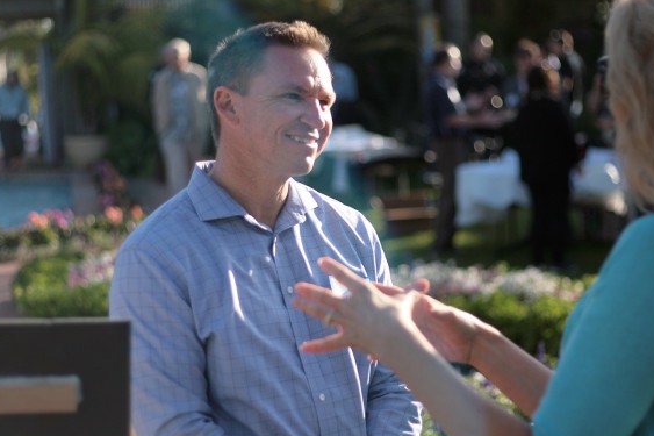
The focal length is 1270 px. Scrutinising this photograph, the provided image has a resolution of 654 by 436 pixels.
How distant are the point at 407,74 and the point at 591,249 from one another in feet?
38.6

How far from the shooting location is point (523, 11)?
2417 centimetres

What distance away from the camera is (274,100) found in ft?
8.42

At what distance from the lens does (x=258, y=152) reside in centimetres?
260

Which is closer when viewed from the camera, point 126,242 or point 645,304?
point 645,304

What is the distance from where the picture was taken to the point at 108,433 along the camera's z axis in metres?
1.55

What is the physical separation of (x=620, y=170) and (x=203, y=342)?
35.2 inches

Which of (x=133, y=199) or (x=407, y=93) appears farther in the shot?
(x=407, y=93)

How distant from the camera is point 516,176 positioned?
39.2 ft

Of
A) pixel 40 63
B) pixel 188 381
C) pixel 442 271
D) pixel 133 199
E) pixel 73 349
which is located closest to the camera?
pixel 73 349

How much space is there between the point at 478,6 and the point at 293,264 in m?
24.5

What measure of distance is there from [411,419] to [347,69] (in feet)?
58.8

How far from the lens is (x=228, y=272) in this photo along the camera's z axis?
2471 mm

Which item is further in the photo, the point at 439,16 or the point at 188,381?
the point at 439,16

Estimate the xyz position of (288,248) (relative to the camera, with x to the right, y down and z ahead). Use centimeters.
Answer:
(-8, 6, 261)

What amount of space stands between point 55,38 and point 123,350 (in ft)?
67.2

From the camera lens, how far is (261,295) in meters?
2.50

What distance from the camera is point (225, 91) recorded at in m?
2.62

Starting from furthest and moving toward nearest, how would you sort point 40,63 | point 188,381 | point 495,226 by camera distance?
point 40,63 → point 495,226 → point 188,381

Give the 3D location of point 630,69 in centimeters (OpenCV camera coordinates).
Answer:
(43, -21, 183)

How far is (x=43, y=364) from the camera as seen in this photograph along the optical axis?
1534 millimetres

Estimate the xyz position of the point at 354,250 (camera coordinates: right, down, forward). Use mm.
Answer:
(59, 70, 2723)

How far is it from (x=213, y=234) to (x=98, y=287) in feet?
21.7
